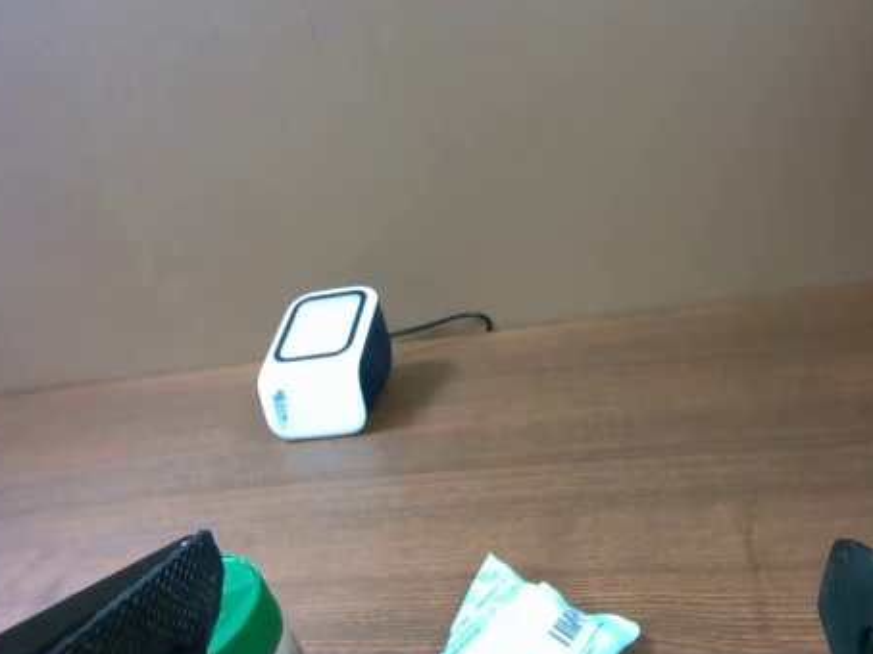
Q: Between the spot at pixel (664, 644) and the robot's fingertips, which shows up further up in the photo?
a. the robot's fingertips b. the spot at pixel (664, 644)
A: a
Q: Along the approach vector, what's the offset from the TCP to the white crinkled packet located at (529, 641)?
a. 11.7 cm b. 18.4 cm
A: a
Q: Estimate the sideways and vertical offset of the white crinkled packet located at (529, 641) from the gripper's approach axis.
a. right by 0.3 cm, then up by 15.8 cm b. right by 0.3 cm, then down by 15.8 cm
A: b
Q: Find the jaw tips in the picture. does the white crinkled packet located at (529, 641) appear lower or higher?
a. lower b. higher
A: a
